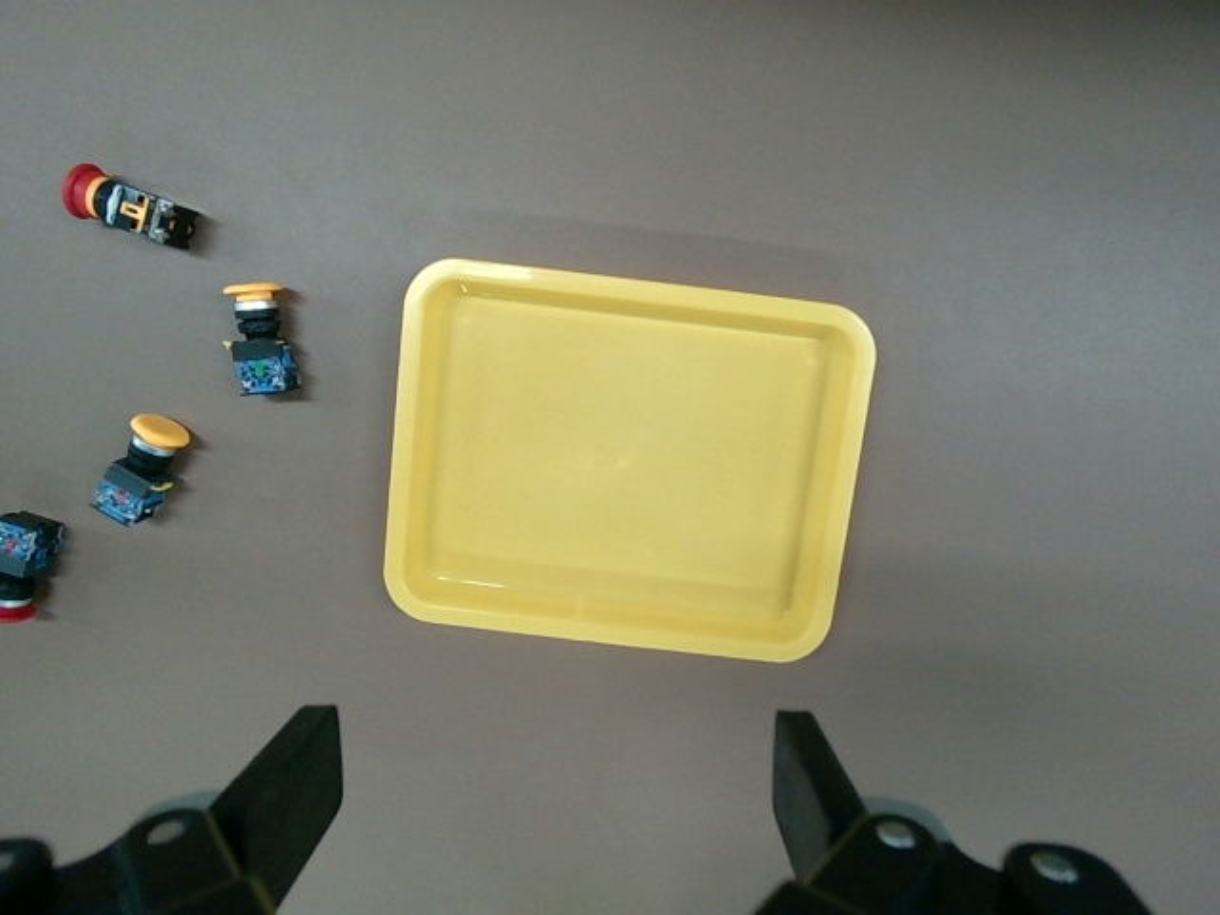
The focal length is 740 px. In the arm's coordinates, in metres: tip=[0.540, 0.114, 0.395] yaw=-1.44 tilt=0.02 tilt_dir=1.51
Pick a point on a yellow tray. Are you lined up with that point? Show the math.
Yellow tray: pixel (630, 452)
Spot straight below the gripper: (606, 480)
Gap right in the picture ≈ 0.018 m
Gap up in the picture ≈ 0.021 m
Picture right, in the arm's axes = (cos(yaw), sin(yaw)) = (cos(-1.44), sin(-1.44)) = (0.130, -0.991)
Picture up, in the arm's axes = (-sin(yaw), cos(yaw)) = (0.991, 0.130)
Move = gap right * picture right + gap up * picture up = 0.018 * (0.130, -0.991) + 0.021 * (0.991, 0.130) = (0.023, -0.015) m
Goal = tip + move = (0.540, 0.114) + (0.023, -0.015) = (0.563, 0.099) m
Length of the move = sqrt(0.023^2 + (-0.015)^2) = 0.027 m
Lined up (within 0.02 m)? 0.027 >= 0.02, so no
